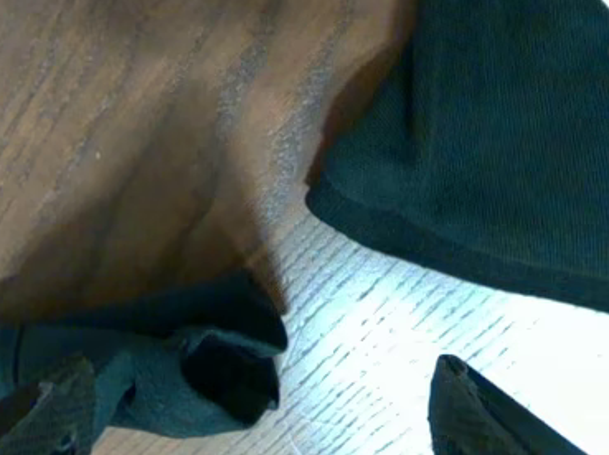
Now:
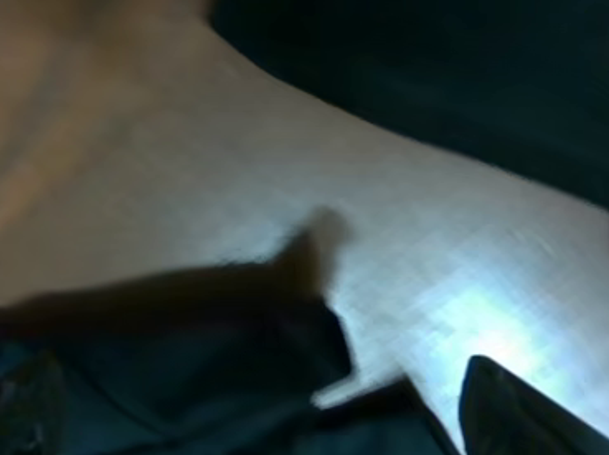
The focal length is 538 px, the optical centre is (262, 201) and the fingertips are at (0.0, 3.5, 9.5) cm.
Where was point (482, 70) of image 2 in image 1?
[564, 232]
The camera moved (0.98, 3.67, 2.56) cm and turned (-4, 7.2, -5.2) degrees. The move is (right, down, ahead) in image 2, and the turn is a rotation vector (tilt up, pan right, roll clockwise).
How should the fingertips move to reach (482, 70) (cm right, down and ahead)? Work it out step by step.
Match in image 1: (564, 232)
Lens distortion: small
With the camera's turn undone = (564, 232) rotated by (4, -7.2, 5.2) degrees = (478, 216)
Parallax in y = 216 - 70 = 146 px
Pixels from centre = 216 - 201 = 15 px
Depth = (focal length · move down - pixels from centre · move ahead) / parallax = (538 · 3.67 - 15 · 2.56) / 146 = (1974.46 - 38.4) / 146 = 1936.06 / 146 = 13.3 cm
Right of the camera = (x - centre x) · depth / focal length = (482 - 262) · 13.3 / 538 = 5.4 cm
Down from the camera = (y - centre y) · depth / focal length = (70 - 201) · 13.3 / 538 = -3.2 cm
From the fingertips = (right, down, depth) - fingertips = (5.4, -3.2, 13.3) - (0.0, 3.5, 9.5) = (5.4, -6.7, 3.8) cm
Between the fingers? no
